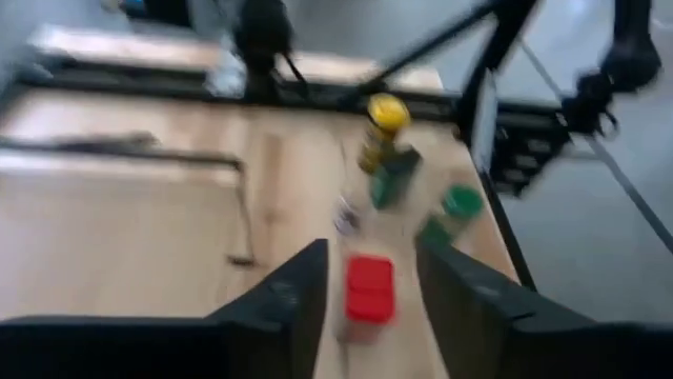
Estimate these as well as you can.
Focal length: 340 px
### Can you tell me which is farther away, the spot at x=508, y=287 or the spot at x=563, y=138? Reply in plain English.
the spot at x=563, y=138

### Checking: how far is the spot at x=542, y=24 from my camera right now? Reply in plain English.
Maybe 104.1 in.

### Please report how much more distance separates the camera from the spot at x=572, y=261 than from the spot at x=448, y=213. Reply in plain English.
Approximately 42.6 in.

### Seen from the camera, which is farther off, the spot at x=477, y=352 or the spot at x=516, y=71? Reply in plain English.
The spot at x=516, y=71 lies farther out.

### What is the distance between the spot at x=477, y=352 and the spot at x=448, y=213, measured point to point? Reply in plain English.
That's roughly 12.6 in.

